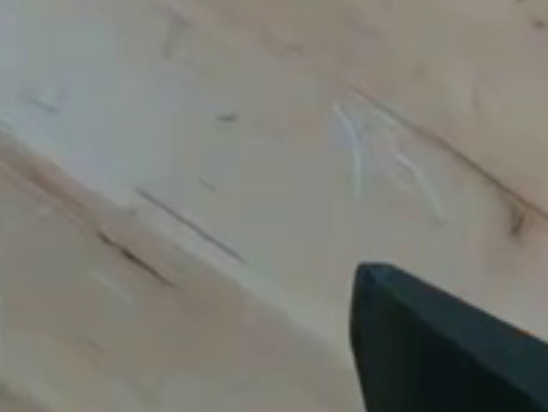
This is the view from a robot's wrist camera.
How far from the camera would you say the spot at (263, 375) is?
About 7.3 in.
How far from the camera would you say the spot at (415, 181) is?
About 7.2 in.
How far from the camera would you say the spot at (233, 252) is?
About 7.2 in.
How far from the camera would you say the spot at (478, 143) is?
About 7.2 in.
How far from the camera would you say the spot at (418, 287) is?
About 4.1 in.
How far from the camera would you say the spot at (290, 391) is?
About 7.3 in.
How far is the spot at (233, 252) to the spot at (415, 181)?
About 1.5 in.
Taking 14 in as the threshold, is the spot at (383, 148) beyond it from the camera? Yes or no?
No.
